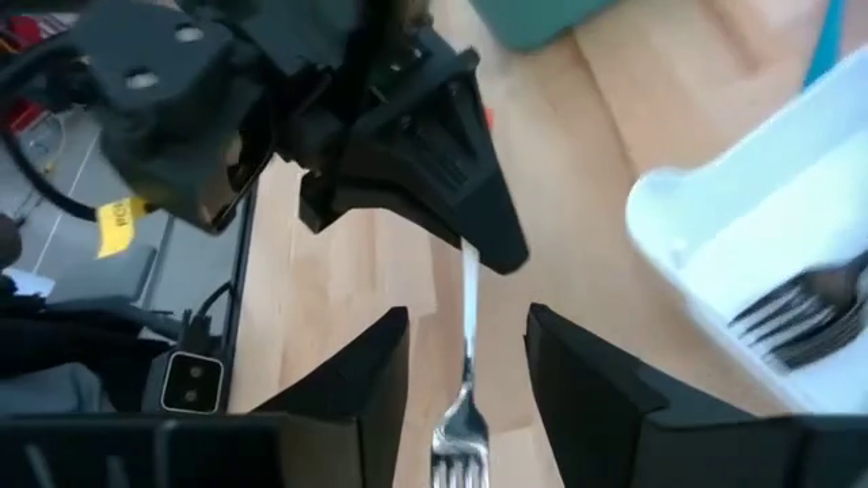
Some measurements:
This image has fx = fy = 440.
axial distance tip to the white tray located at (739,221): 103 millimeters
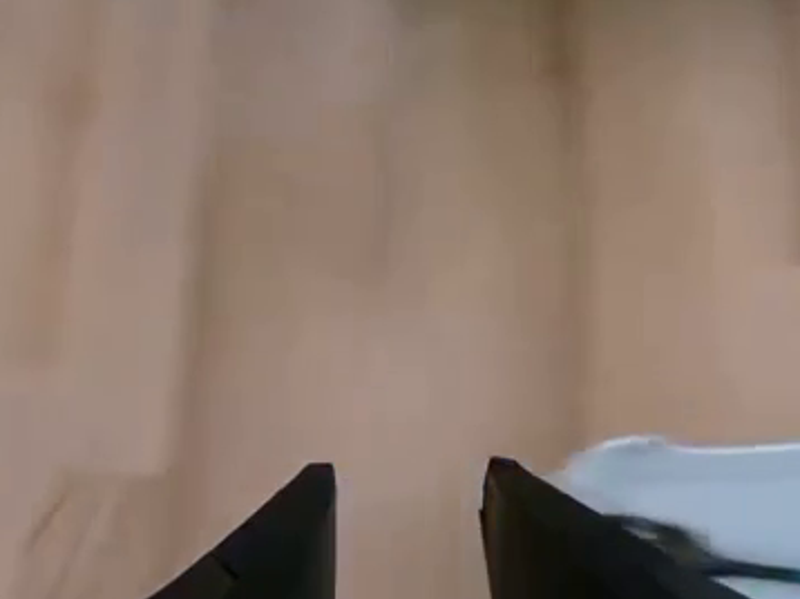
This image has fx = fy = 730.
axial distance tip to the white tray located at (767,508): 85 millimeters
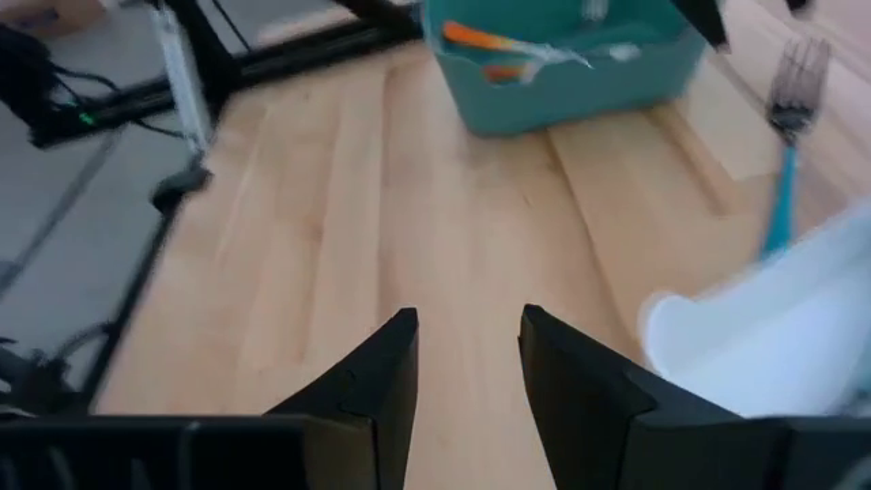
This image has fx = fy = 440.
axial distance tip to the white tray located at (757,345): 79 millimeters
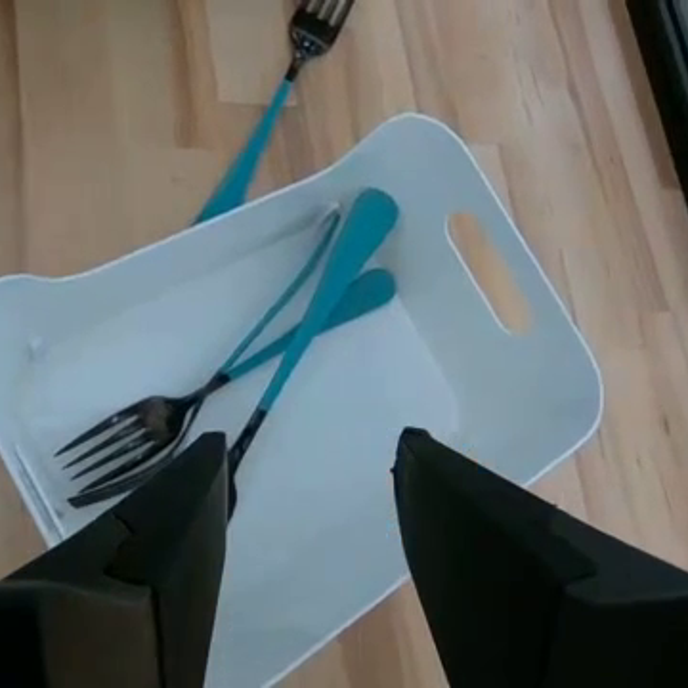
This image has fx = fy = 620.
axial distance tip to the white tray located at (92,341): 144 millimeters
